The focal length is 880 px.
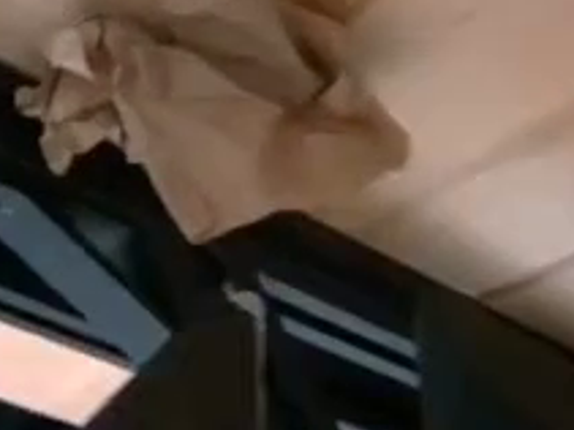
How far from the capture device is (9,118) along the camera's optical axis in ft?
0.567

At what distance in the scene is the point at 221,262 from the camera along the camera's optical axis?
195mm

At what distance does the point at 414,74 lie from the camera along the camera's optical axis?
167 mm

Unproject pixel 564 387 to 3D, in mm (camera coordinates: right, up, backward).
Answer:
(24, -15, -77)

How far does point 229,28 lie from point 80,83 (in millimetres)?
28

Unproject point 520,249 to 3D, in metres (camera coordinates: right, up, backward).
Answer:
(0.056, -0.008, -0.212)

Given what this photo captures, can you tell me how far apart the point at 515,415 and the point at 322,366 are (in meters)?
0.164

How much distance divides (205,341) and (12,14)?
103 millimetres

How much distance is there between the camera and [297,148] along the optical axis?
14.2 centimetres

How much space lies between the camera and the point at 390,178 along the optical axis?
19.5 cm

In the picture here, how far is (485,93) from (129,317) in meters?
0.086

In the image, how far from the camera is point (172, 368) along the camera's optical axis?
0.079m

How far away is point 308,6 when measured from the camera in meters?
0.155

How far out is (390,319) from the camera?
22.1cm

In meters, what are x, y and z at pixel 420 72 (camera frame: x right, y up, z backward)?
(0.025, 0.027, -0.166)

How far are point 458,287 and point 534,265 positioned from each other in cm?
2.2

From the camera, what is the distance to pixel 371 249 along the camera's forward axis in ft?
0.720

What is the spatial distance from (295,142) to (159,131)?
2.2 centimetres
